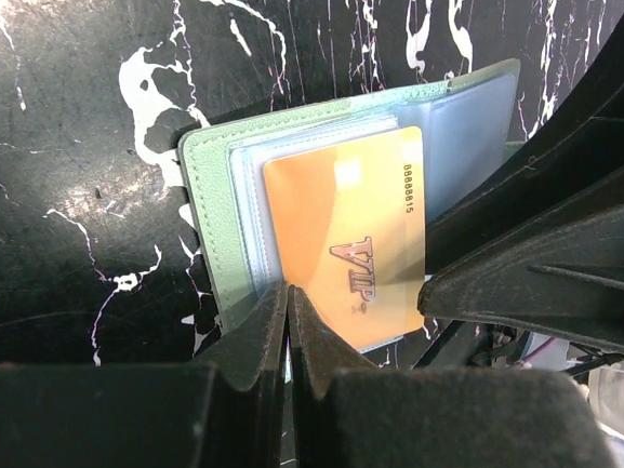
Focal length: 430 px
distance camera to pixel 360,92 = 17.1 centimeters.
camera range to pixel 374,51 = 17.2 centimeters.
distance between pixel 153,123 and pixel 374,51 = 10.1 centimeters.
spatial distance pixel 569,432 to pixel 262,189 = 10.9 centimeters.
pixel 569,432 camera distance = 3.1 centimeters.
measured depth of pixel 289,18 = 13.7 centimeters.
